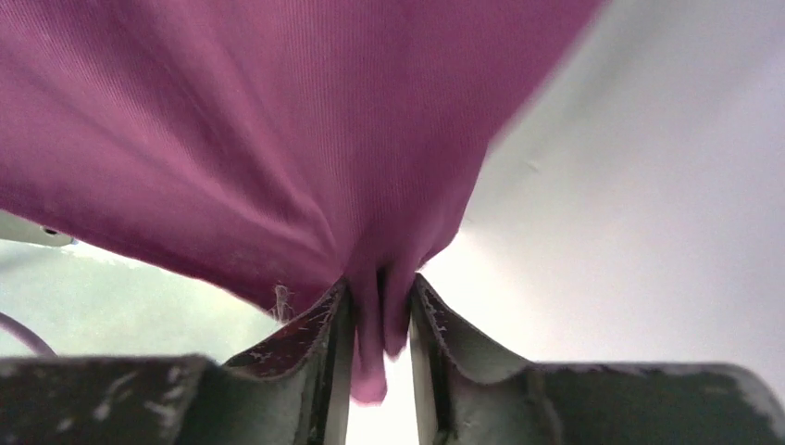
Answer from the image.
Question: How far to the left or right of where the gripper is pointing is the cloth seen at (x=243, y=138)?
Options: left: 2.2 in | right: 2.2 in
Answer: left: 2.2 in

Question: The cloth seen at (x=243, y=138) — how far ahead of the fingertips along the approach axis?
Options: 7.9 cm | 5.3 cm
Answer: 5.3 cm

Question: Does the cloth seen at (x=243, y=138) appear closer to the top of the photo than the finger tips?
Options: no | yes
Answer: yes

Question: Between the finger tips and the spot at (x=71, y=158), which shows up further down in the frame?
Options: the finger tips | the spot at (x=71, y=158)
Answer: the finger tips

